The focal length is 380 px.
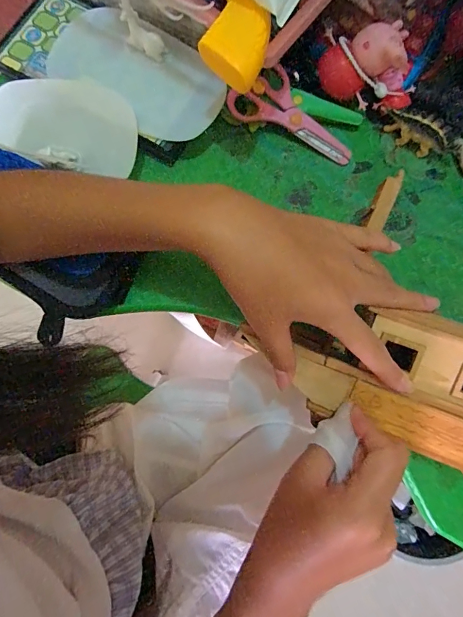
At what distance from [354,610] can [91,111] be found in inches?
49.45

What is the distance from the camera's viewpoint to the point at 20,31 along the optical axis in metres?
0.34

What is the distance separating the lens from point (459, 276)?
325mm

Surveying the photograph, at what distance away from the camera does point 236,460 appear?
1.297 feet

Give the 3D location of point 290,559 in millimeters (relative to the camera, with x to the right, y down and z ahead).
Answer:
(33, 140, 220)

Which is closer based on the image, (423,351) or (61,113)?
(423,351)

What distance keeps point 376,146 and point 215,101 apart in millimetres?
156

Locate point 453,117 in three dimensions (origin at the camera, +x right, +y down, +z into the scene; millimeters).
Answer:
(207, -178, 333)

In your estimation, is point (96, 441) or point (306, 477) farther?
point (96, 441)

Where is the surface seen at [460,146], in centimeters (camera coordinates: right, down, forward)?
(20.9, -14.8, 32.8)

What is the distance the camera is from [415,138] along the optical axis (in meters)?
0.33

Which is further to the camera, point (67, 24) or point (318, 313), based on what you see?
point (67, 24)

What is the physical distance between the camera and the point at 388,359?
22.2 cm

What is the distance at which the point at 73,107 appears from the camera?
325mm

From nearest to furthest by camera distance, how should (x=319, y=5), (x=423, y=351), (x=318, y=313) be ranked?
(x=318, y=313)
(x=423, y=351)
(x=319, y=5)

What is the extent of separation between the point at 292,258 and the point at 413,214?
7.59 inches

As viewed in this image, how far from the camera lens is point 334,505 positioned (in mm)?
210

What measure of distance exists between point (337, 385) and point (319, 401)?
0.054 feet

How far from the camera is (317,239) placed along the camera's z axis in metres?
0.22

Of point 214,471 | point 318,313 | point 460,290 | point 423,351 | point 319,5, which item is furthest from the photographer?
point 214,471

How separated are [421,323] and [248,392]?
0.23m

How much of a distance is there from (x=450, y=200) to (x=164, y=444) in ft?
1.29

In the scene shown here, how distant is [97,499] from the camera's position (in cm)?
36.8
